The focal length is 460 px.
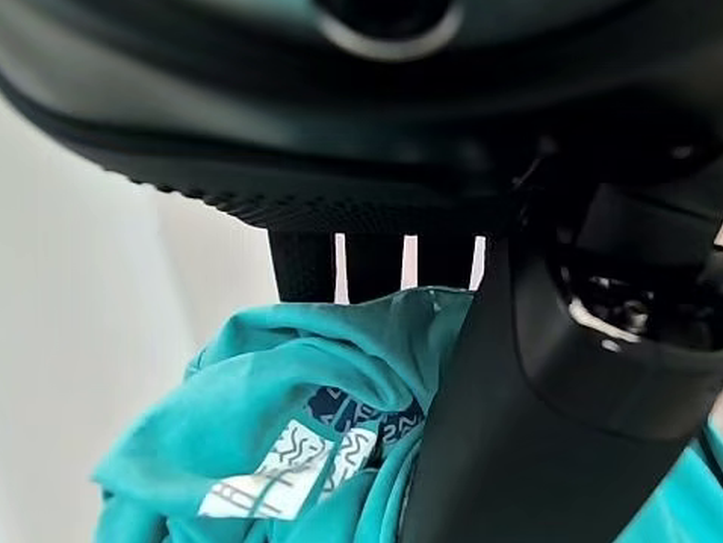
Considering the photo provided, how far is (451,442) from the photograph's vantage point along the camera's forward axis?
0.241 ft

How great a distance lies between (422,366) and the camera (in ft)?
0.339

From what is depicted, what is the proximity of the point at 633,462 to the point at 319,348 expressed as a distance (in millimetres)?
72

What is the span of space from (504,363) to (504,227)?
2.5cm

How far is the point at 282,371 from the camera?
11.1 cm

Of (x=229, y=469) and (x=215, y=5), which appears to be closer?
(x=215, y=5)

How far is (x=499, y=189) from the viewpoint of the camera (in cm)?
6.9

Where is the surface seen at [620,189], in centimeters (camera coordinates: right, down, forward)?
(3.6, -1.1, 6.2)

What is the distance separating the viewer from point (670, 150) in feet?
0.195

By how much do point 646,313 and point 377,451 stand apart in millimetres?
66

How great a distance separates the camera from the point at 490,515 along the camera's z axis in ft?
0.229

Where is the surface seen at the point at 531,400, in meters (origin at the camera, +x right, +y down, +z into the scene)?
(0.023, 0.018, 0.060)

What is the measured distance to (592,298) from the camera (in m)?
0.059

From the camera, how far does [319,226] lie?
0.093 metres

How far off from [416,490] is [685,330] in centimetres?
5.4

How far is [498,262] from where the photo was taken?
0.070 metres

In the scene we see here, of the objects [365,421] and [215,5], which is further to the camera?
[365,421]

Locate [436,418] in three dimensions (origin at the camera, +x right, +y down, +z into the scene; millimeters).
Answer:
(13, 26, 79)

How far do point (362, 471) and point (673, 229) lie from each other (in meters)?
0.077

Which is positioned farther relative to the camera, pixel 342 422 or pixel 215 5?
pixel 342 422

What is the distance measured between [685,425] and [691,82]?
0.045 metres
